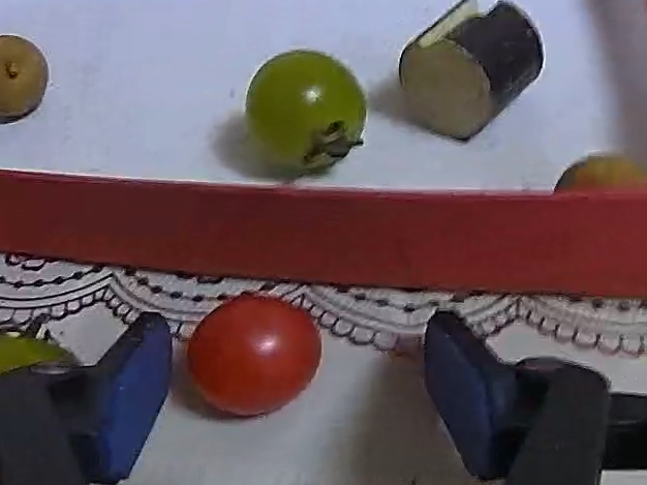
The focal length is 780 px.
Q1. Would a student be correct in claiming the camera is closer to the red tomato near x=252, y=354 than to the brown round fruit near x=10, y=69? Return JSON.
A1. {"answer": "yes"}

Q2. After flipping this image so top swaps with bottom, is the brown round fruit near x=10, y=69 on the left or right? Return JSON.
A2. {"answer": "left"}

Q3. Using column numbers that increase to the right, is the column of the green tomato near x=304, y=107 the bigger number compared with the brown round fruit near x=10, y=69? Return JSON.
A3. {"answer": "yes"}

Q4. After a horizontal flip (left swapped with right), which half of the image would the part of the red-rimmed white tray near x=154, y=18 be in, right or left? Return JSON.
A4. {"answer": "right"}

